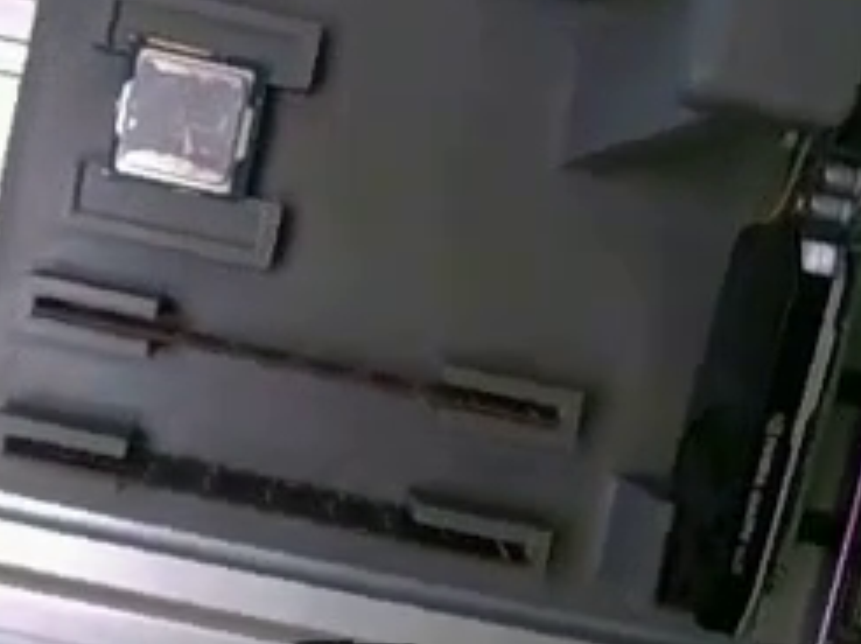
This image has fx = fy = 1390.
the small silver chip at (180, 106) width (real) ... 0.033 m
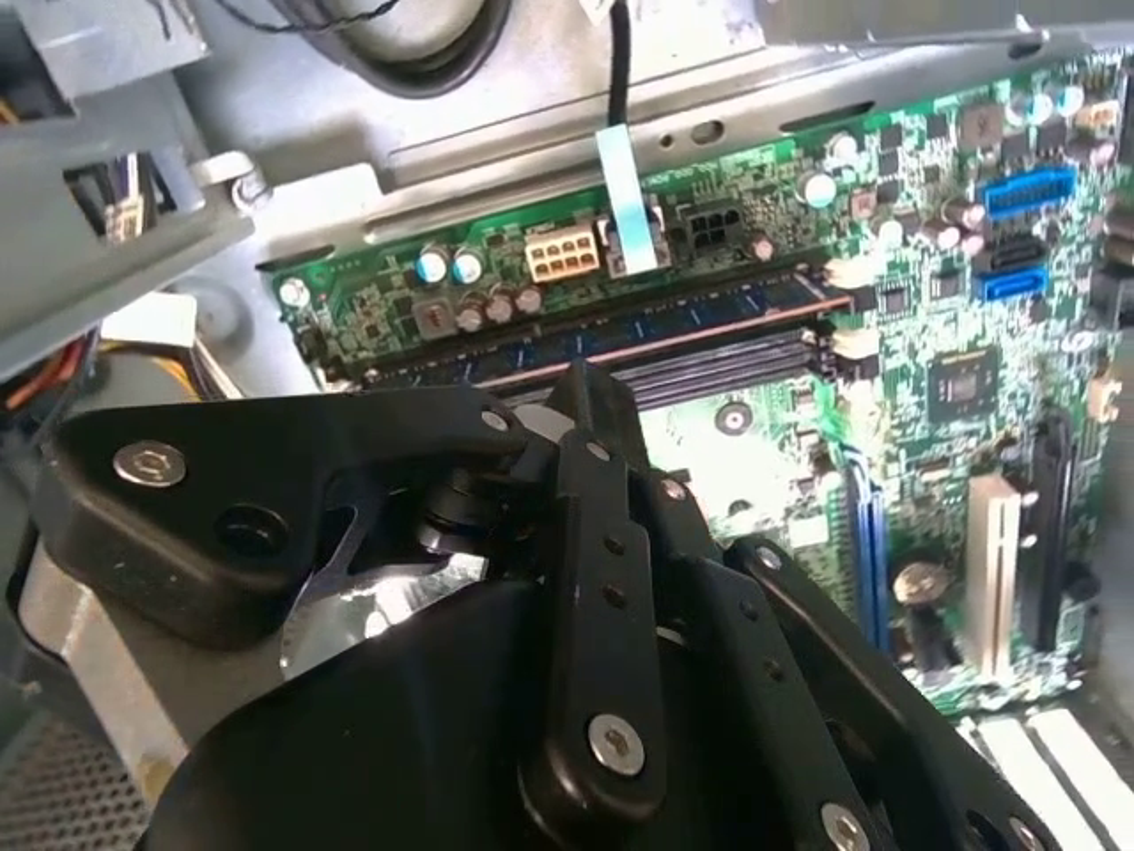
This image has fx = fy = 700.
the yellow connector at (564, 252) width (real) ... 0.012 m
